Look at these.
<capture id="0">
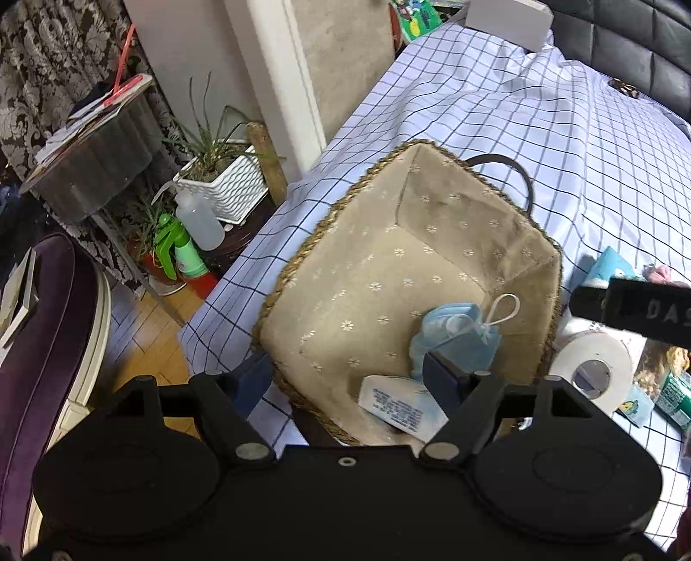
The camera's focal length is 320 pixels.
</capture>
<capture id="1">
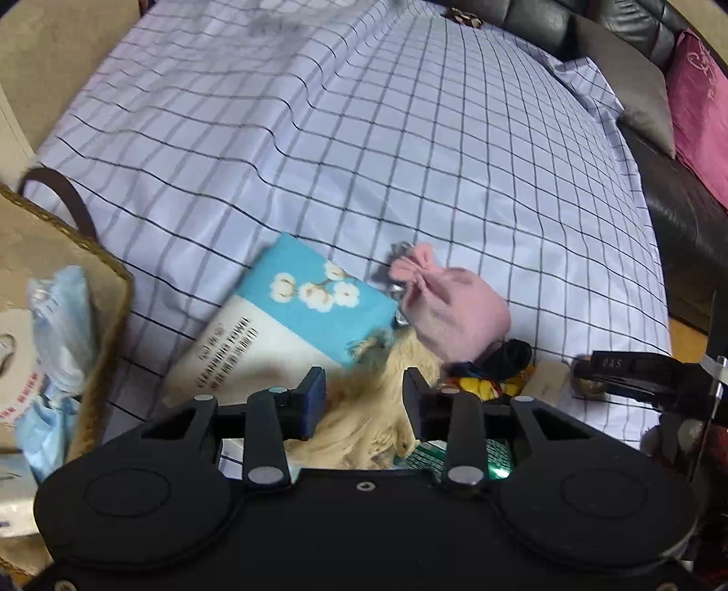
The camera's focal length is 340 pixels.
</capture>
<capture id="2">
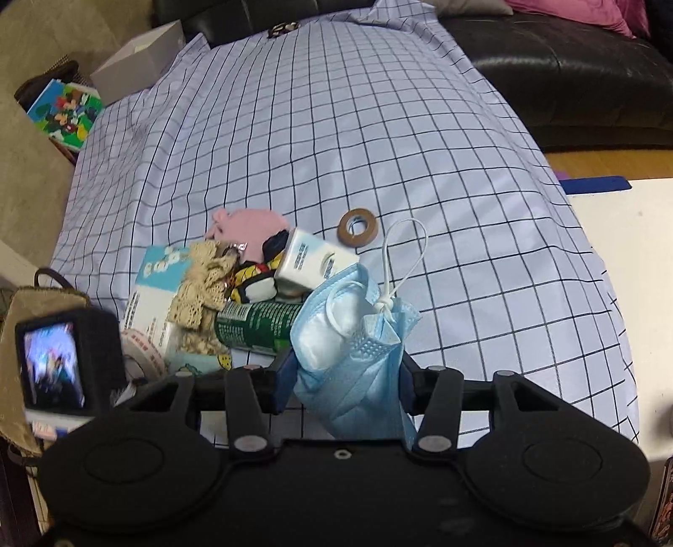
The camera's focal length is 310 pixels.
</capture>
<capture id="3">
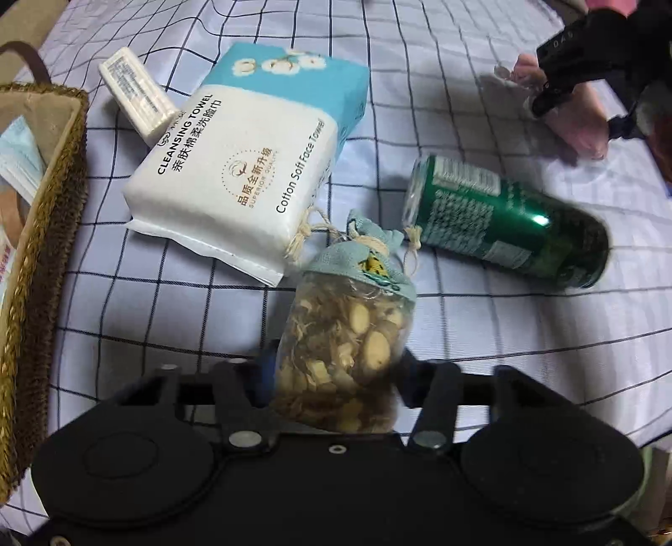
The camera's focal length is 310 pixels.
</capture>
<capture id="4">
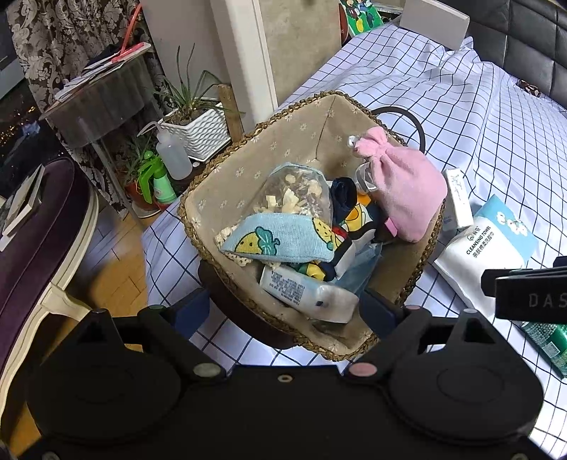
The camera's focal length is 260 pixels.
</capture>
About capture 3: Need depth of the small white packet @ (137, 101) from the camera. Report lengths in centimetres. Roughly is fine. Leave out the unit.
14
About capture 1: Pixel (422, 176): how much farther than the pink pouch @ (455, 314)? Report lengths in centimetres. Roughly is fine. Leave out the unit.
9
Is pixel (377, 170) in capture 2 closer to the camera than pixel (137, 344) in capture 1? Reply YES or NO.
NO
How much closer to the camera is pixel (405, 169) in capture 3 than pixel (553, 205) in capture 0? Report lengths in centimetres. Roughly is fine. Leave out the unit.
12
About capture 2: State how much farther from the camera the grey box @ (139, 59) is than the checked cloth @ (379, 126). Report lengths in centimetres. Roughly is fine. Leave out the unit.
11
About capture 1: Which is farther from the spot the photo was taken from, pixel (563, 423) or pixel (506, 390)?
pixel (506, 390)
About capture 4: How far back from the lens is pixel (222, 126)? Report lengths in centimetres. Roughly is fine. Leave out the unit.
61
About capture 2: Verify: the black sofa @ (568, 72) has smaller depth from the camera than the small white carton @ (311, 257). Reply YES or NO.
NO
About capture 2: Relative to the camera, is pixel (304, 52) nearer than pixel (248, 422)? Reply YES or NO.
NO
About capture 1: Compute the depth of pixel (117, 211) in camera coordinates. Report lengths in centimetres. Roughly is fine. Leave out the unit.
23
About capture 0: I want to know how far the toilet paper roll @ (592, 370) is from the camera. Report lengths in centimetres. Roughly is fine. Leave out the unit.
23
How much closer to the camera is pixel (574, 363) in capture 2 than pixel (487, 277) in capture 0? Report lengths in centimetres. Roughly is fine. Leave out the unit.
8
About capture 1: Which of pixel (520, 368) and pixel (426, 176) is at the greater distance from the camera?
pixel (426, 176)
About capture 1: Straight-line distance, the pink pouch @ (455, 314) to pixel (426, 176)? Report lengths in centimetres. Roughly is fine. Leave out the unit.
16
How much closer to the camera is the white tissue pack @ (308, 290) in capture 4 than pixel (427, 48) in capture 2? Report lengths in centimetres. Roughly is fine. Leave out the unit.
38
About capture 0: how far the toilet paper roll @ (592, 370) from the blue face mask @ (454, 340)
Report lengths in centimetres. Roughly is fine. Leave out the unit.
15
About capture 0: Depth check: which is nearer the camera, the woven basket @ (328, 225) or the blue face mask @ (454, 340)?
woven basket
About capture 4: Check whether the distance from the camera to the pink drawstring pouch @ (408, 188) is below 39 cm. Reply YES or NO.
YES
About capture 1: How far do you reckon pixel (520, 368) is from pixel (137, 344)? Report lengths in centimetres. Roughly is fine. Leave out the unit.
31
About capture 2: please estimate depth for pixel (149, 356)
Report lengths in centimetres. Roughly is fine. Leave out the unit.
29
